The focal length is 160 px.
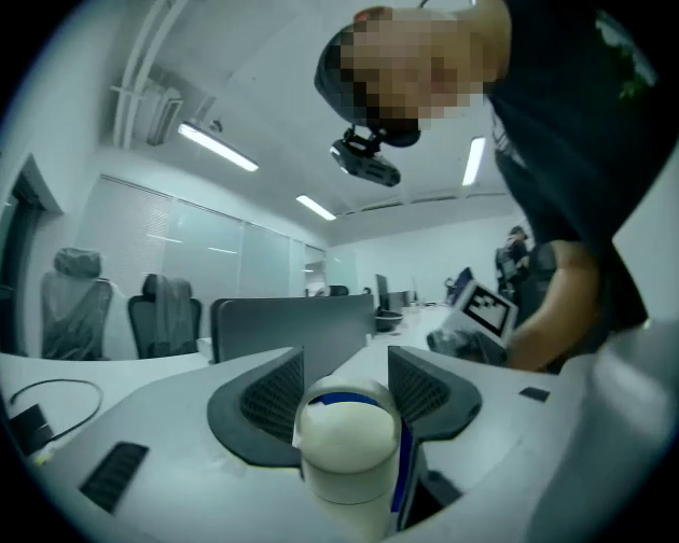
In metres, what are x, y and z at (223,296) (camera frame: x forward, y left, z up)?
(2.153, 1.749, -0.385)

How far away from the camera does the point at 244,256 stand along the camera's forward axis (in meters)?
2.52

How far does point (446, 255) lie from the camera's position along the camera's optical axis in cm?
347.5

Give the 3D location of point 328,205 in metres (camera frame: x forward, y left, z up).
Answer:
(4.406, 0.326, 1.885)

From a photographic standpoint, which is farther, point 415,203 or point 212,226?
point 415,203

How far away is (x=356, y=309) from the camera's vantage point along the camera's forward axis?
666mm

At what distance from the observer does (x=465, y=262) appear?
325.8 centimetres

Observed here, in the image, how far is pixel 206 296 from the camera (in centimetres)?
193.0

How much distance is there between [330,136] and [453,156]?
7.631ft

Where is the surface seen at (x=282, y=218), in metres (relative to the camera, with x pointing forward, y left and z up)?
(3.382, 1.249, 1.175)

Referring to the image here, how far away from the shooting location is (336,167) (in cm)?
297.4

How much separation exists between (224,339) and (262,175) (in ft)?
12.02

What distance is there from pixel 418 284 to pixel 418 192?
231.4 cm

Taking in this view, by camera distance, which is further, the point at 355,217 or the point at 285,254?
the point at 355,217

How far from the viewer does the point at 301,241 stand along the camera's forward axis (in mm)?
3857

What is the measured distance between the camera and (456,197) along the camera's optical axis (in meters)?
3.42

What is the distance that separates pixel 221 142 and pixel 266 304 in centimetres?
234.7

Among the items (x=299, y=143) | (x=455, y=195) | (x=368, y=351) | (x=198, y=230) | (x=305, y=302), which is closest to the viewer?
(x=305, y=302)

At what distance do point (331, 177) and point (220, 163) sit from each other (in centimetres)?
219.5

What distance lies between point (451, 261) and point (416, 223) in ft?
4.27

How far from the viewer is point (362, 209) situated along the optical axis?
4.58 metres

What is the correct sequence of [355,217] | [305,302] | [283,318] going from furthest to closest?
[355,217], [305,302], [283,318]
